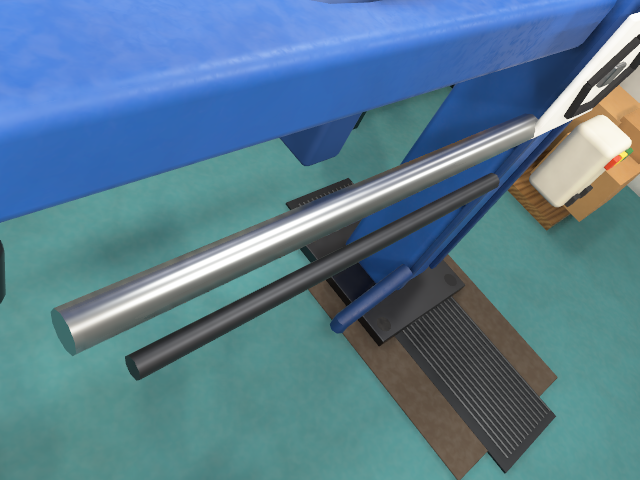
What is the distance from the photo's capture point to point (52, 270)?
314.6 centimetres

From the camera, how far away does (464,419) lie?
11.637 feet

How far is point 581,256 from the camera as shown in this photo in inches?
196.31

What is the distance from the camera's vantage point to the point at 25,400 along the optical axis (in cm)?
272.3

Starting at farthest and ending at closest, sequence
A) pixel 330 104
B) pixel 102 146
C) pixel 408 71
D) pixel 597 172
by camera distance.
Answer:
pixel 597 172 → pixel 408 71 → pixel 330 104 → pixel 102 146

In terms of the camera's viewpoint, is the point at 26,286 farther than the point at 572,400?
No

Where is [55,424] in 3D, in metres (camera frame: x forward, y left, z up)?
(2.711, 1.202, -0.838)

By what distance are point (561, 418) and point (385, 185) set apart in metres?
2.91

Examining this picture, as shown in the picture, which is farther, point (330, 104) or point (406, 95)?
point (406, 95)

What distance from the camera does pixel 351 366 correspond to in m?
3.49

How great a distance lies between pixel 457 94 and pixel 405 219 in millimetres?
1389

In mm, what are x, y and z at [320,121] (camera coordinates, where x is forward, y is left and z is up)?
(1471, -1, 292)

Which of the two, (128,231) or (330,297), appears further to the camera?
(330,297)

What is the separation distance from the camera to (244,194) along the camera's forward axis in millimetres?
3976

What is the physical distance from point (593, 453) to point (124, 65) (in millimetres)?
3838

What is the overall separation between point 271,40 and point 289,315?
2.49 meters

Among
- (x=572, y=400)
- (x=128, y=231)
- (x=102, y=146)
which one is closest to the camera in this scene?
(x=102, y=146)

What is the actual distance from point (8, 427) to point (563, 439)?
124.04 inches

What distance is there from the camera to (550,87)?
257.7 centimetres

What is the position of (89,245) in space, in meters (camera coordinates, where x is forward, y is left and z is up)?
(3.316, 1.281, -0.031)

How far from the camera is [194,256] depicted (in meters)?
1.28

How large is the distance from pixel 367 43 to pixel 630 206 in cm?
527.4

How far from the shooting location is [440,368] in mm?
3693
